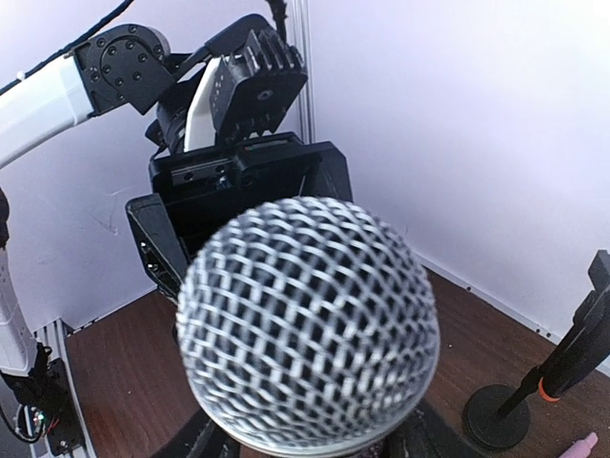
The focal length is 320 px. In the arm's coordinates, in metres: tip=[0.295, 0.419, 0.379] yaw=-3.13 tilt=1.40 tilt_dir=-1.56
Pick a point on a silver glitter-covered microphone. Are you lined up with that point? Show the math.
Silver glitter-covered microphone: at (308, 324)
Going straight down, the gripper lands at: (314, 400)
Offset right in the image ≈ 0.002 m
Offset up in the image ≈ -0.013 m (as if seen from straight overhead; perspective puts the point's pixel above the landing spot)
Image right, in the arm's axes = (cos(yaw), sin(yaw)) = (cos(-3.13), sin(-3.13)) = (-1.000, -0.012)
Image up, in the arm's axes = (-sin(yaw), cos(yaw)) = (0.012, -1.000)
Move = offset right × image right + offset up × image up = 0.002 × (-1.000, -0.012) + (-0.013) × (0.012, -1.000) = (-0.002, 0.013) m
New position = tip + move = (0.295, 0.419) + (-0.002, 0.013) = (0.293, 0.432) m
Length of the move = √((-0.002)² + 0.013²) = 0.013 m
Lined up (within 0.02 m)? 0.013 < 0.02, so yes
